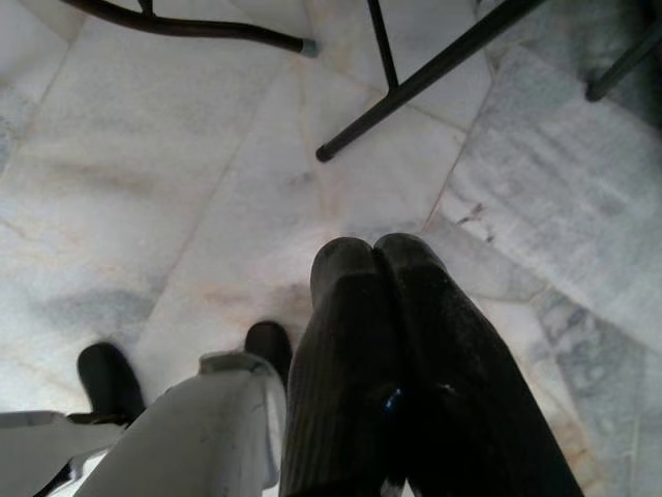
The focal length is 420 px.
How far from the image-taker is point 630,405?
640 millimetres

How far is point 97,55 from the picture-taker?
2.169 feet

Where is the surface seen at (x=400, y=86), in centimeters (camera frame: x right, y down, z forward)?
(7.9, -17.6, 47.0)

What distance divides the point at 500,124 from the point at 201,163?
473 millimetres

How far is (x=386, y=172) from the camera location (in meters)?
0.653

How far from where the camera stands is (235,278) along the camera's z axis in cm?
64.4

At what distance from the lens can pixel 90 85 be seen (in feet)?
2.162

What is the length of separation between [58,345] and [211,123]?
0.416 metres

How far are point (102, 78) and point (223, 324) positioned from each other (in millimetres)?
432

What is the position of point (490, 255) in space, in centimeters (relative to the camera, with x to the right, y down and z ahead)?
(24.8, 1.8, 65.0)

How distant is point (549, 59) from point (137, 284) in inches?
29.07

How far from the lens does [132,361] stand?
63.9cm

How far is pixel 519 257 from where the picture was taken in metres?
0.650

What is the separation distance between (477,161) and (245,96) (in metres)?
0.378

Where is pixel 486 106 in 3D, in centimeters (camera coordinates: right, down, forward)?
(24.6, -21.6, 65.9)

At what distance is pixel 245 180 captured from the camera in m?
0.653

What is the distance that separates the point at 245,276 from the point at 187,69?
1.117 feet

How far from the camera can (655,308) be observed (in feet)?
2.117
